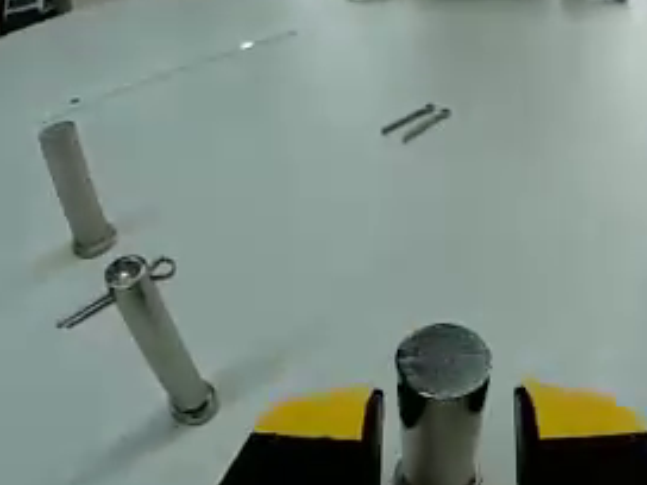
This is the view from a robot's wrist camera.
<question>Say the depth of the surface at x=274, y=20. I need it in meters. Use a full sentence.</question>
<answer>In camera coordinates, the surface at x=274, y=20 has a depth of 0.588 meters.</answer>
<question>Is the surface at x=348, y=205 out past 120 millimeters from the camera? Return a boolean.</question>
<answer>True</answer>
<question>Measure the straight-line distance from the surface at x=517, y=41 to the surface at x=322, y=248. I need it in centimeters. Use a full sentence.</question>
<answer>In the real scene, the surface at x=517, y=41 and the surface at x=322, y=248 are separated by 37.5 centimeters, point to point.</answer>
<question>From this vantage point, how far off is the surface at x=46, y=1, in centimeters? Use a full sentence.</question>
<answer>Relative to the camera, the surface at x=46, y=1 sits at a depth of 360.5 centimeters.</answer>
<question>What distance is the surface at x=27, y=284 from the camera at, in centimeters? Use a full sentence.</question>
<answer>The range from the camera to the surface at x=27, y=284 is 22.7 centimeters.</answer>
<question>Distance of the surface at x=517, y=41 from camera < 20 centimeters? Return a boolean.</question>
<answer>False</answer>
